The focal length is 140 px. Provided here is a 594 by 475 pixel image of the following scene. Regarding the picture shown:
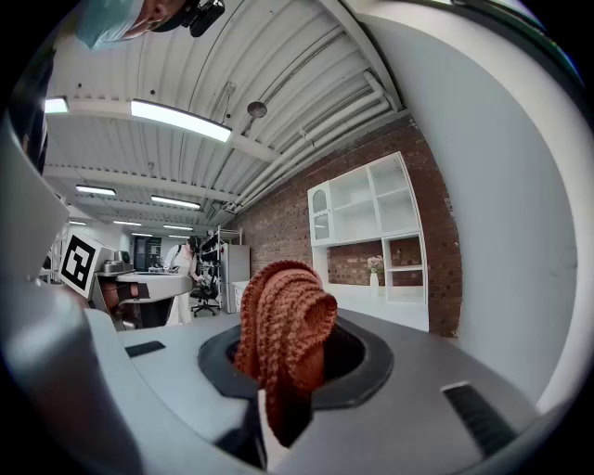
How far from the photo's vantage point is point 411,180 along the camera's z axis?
107.2 centimetres

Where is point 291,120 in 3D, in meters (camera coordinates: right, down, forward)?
(-0.085, -1.565, 1.584)

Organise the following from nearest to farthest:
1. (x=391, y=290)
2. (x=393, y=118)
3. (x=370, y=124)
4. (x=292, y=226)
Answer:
(x=391, y=290) → (x=393, y=118) → (x=370, y=124) → (x=292, y=226)

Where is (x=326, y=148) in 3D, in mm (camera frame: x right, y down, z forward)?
(373, -1156, 1676)

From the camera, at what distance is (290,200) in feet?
7.688

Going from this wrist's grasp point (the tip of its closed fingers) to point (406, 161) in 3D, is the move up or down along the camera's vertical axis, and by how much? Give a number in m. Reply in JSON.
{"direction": "up", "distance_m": 0.790}

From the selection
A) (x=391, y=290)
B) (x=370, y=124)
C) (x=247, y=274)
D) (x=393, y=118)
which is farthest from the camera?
(x=247, y=274)

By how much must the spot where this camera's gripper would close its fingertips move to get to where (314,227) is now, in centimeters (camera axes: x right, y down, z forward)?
(17.8, -13.7, 138.3)

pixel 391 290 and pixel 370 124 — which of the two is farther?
pixel 370 124

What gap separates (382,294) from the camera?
1.131 m

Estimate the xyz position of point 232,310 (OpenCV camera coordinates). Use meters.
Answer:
(-1.351, 1.540, 2.538)

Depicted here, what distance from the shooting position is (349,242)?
1.270 m

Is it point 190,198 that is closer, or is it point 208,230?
point 190,198

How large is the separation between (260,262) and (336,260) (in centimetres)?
181.7

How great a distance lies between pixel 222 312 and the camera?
2648 mm

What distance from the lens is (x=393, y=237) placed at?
0.927m

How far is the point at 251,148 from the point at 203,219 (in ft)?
12.106

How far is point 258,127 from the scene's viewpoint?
5.466ft

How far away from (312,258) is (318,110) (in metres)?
1.971

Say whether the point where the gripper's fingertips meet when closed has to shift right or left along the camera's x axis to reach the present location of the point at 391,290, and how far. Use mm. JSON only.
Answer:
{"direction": "right", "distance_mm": 786}

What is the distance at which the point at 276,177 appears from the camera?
7.513 feet

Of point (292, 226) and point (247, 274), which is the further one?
point (247, 274)

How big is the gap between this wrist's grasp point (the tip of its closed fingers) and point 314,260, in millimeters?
1387

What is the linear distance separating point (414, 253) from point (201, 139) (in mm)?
3097

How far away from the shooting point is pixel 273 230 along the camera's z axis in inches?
103.79

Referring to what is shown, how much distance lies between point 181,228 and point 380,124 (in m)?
5.840

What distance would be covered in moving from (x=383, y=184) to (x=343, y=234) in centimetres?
64.3
